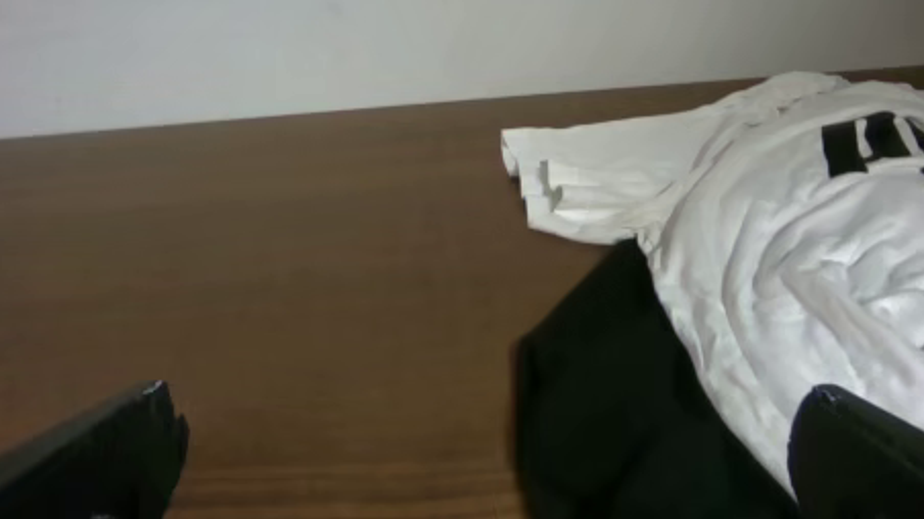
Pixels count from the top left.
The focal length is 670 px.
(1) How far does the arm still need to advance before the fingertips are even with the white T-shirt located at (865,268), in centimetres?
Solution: 21
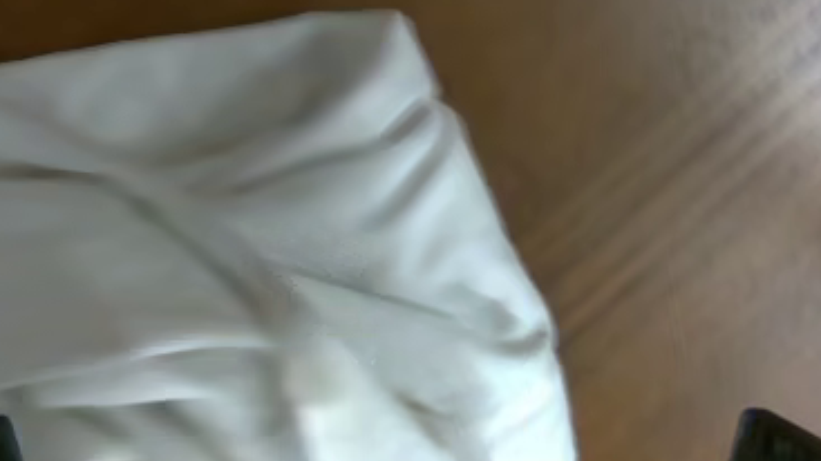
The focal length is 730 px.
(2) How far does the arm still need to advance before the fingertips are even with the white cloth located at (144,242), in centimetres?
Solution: 9
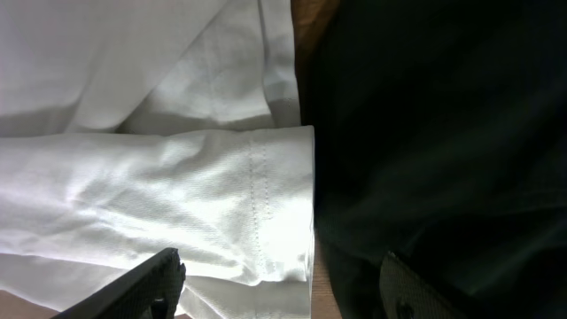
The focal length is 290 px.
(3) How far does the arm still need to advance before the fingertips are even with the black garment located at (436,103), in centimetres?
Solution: 3
